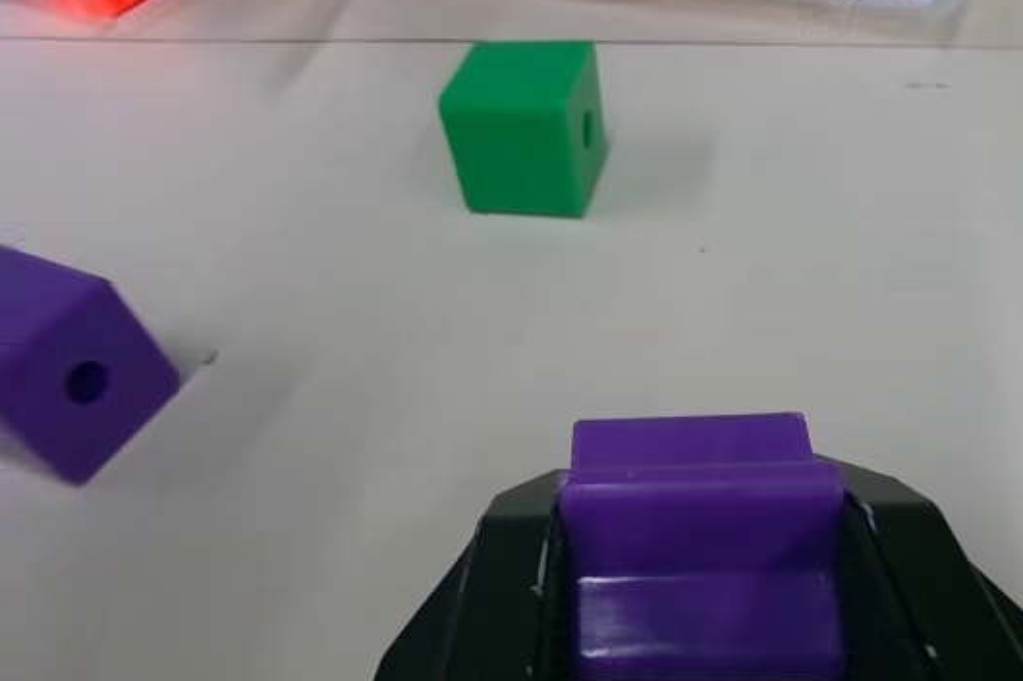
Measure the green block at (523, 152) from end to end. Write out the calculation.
True span ≈ 3.9 cm
Edges: (521, 44), (525, 214)
Apparent span = sqrt((525 - 521)^2 + (214 - 44)^2) = 170 px
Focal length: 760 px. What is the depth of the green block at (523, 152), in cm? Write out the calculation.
Depth = focal length * true span / apparent span = 760 * 3.9 / 170 = 17.4 cm
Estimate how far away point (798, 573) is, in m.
0.082
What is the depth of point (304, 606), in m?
0.115
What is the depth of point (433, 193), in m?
0.187
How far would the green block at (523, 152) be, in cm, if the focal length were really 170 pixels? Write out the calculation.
Depth = focal length * true span / apparent span = 170 * 3.9 / 170 = 3.9 cm
